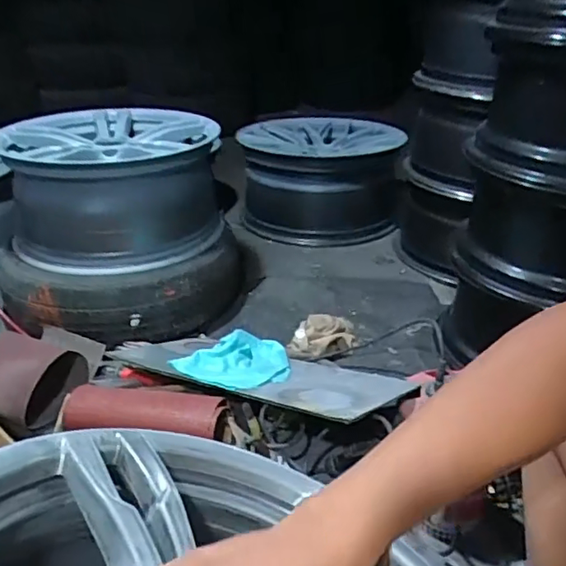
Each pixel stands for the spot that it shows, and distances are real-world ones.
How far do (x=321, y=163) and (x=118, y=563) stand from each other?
4.176 ft

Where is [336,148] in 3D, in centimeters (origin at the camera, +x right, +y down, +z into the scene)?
(16.5, -41.7, 175.8)

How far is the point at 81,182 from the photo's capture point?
112.4 centimetres

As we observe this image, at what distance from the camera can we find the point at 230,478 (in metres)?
0.625

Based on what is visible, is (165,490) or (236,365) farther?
(236,365)

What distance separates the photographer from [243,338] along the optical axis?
3.650 feet

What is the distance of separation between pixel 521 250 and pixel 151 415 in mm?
756

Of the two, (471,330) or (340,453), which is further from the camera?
(471,330)

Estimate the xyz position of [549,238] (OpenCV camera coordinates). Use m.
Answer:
(0.508, -0.085, 1.080)

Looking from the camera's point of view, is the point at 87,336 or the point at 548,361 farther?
the point at 87,336

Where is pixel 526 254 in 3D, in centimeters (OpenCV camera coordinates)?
(47.7, -5.6, 110.9)

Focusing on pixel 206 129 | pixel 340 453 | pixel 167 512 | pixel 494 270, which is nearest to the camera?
pixel 167 512

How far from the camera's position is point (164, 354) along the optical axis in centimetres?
109.4

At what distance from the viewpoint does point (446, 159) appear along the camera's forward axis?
4.428ft

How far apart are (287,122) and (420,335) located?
3.197 ft

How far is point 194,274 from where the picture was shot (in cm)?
124.8

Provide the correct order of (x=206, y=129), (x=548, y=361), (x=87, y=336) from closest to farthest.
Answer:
1. (x=548, y=361)
2. (x=87, y=336)
3. (x=206, y=129)

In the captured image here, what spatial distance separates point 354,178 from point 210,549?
4.409 ft

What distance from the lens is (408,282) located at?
1.499 meters

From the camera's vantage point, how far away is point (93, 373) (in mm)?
1147

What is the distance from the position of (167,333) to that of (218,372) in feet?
0.935

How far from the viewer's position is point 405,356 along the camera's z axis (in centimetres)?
122.3

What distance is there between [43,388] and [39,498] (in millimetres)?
567
